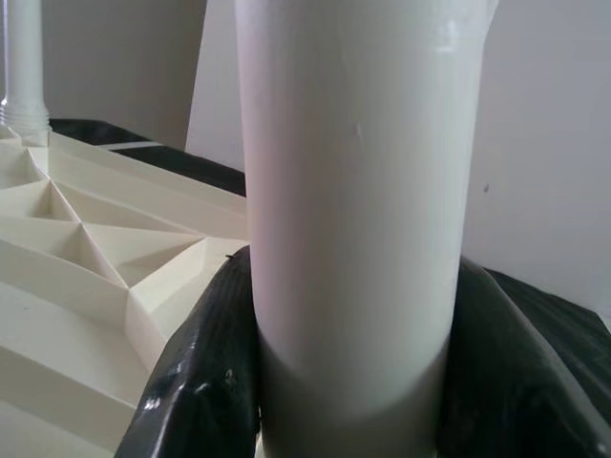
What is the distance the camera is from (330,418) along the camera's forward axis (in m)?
0.061

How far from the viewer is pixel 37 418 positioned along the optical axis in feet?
0.519

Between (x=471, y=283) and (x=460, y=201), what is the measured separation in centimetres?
1.7

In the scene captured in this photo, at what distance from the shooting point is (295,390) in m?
0.062

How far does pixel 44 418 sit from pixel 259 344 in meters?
0.147

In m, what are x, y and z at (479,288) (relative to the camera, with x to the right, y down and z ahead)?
(0.031, 0.011, 0.067)

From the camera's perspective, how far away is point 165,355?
0.061 meters

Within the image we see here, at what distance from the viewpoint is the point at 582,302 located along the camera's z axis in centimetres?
49.3

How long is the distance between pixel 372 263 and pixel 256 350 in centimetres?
2.6

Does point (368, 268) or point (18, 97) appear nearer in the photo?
point (368, 268)

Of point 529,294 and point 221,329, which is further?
point 529,294

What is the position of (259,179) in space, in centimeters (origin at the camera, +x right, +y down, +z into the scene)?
(-0.7, -0.7, 6.0)

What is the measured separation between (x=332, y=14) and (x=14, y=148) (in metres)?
0.495

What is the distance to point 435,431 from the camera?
0.067 metres

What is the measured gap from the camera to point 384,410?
2.39 inches

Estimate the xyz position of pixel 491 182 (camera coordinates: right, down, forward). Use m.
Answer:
(0.253, -0.057, 0.522)

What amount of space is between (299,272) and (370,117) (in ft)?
0.080

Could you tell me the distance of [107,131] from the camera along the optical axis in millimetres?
700

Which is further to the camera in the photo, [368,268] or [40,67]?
[40,67]

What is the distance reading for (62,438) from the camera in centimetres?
15.4
